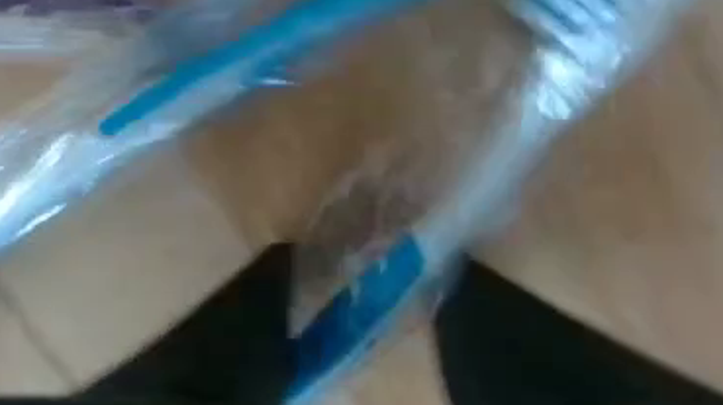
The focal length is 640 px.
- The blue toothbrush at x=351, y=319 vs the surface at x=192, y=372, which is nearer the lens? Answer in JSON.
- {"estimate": "surface at x=192, y=372"}
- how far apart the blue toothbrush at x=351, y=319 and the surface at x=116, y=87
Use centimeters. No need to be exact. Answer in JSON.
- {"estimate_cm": 4}
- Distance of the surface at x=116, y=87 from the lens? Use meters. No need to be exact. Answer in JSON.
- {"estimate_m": 0.08}
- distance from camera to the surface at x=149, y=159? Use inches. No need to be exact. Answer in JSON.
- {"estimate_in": 3}
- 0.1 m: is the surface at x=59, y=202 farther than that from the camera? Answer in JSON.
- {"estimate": false}
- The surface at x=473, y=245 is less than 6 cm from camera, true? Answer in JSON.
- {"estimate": false}
